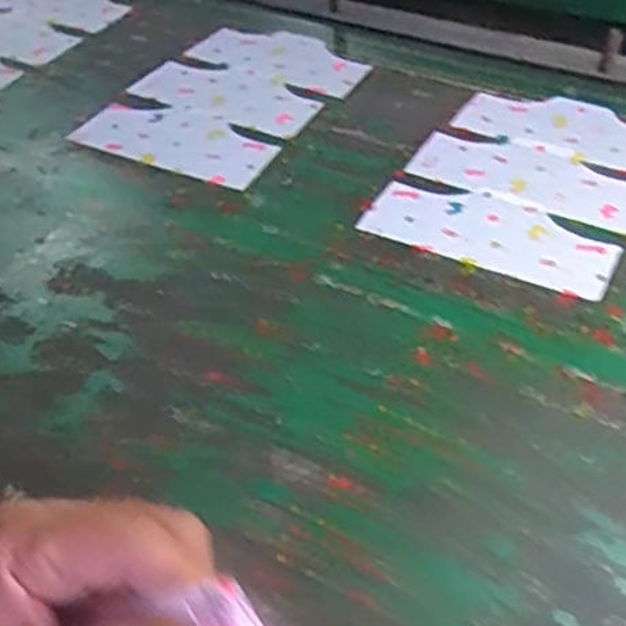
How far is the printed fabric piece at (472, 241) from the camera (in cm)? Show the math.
Opposite edges: (374, 199), (614, 273)
True span ≈ 32.2 cm
Span in the image = √((614 − 374)² + (273 − 199)²) = 251 px
Focal length ≈ 790 px
Distance from the camera = focal length × true span ÷ span in the image = 790 × 32.2 ÷ 251 = 101.3 cm
